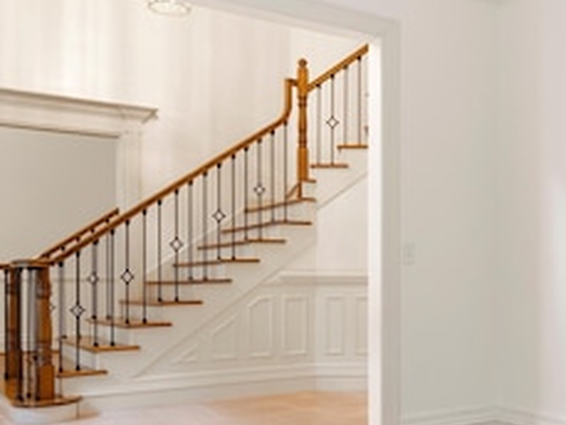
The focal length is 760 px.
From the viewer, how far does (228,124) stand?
8.48m

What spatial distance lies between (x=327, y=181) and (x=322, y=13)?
312 centimetres

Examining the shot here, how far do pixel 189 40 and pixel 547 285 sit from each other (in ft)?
17.7

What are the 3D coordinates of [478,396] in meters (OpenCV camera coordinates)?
(1.20, 1.13, 4.43)

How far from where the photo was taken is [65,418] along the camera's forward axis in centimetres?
581

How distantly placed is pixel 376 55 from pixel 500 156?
39.7 inches

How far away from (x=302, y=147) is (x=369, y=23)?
3.08m

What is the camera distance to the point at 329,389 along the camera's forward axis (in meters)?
7.00

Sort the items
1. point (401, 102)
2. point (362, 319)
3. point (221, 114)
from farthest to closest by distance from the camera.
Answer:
point (221, 114), point (362, 319), point (401, 102)

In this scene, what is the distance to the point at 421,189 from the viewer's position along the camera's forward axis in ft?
14.3

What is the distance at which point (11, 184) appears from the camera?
9.76 m

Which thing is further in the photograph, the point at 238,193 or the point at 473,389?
the point at 238,193

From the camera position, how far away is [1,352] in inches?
380

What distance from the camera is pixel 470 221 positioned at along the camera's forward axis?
4.52 metres

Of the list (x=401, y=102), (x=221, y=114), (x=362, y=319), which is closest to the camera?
(x=401, y=102)

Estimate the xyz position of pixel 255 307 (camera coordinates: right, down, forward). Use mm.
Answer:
(-207, 871, 6909)

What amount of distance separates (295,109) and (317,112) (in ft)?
1.64

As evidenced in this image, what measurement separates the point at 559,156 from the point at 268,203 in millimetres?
4140

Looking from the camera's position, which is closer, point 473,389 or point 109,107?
point 473,389

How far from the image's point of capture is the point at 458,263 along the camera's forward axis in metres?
4.45

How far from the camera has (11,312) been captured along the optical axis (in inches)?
254

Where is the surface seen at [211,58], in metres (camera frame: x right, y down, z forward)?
(-0.69, -1.61, 8.49)
